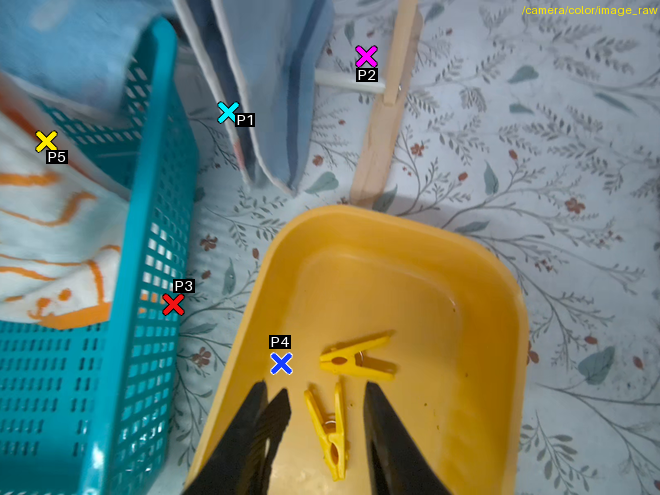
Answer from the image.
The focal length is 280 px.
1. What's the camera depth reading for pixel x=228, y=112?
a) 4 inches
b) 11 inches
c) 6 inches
c)
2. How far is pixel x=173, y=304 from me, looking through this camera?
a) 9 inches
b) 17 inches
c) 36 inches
a)
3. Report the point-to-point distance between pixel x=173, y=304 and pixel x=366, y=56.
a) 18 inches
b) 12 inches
b)
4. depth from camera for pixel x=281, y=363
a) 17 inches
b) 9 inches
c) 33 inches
b)
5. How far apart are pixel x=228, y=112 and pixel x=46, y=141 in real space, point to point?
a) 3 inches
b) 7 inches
a)
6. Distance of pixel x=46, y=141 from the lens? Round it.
4 inches.
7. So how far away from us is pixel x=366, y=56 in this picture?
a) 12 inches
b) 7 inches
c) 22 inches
a)
